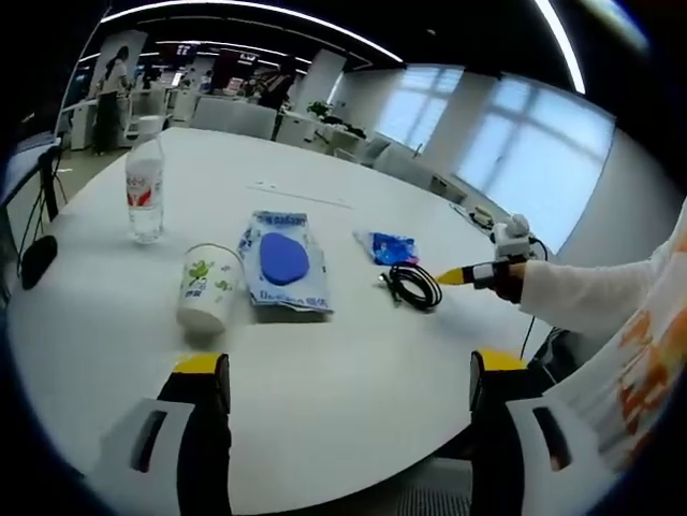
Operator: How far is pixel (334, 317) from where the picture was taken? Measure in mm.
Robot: 292 mm
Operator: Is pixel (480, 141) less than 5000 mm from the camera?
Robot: yes
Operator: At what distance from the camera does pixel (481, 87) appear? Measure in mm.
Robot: 2082 mm
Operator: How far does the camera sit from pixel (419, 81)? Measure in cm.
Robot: 306.8 cm
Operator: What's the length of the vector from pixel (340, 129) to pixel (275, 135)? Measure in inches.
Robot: 39.4 in
